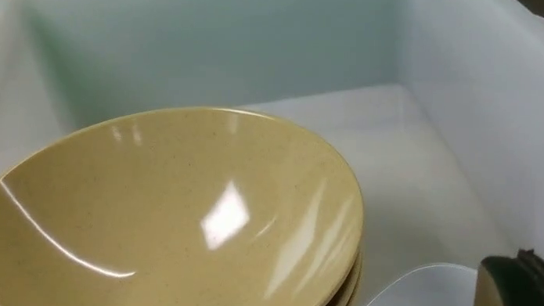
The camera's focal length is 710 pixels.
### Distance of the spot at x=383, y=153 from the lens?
61.0 cm

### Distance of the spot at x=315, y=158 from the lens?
42.4 cm

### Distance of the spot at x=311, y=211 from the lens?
41.5 cm

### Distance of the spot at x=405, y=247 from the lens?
50.8 cm

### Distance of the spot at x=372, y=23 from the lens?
66.9 cm

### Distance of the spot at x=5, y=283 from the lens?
38.9 cm

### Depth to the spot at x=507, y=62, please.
47.0 cm

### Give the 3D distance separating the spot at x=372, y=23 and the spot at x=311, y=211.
30.8 cm

